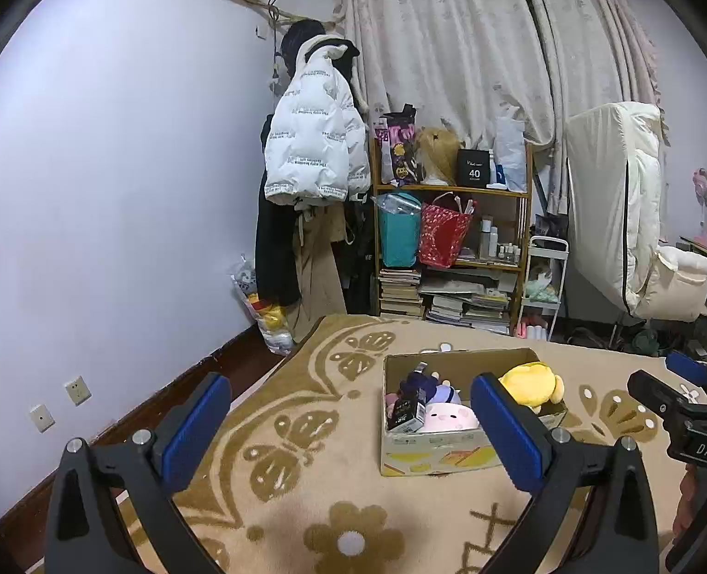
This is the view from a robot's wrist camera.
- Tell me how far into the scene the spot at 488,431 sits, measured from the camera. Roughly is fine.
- Approx. 9 centimetres
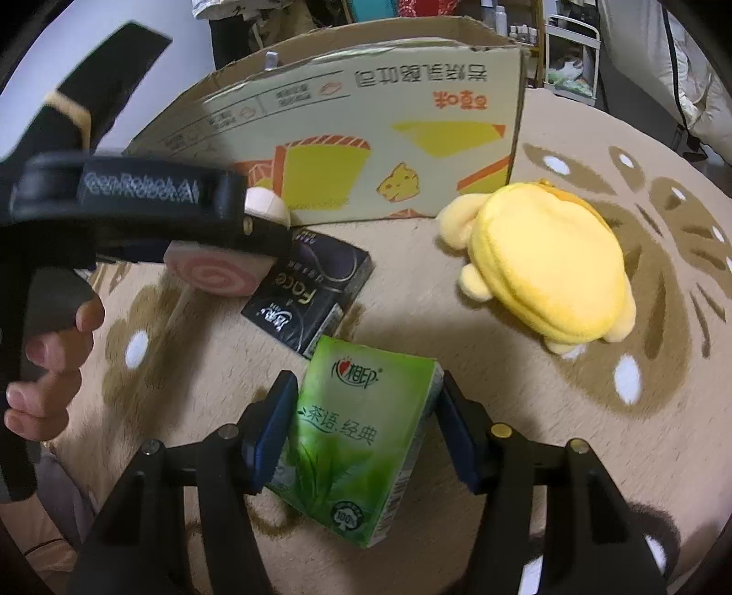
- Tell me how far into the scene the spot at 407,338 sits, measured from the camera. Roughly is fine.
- Approx. 14 centimetres
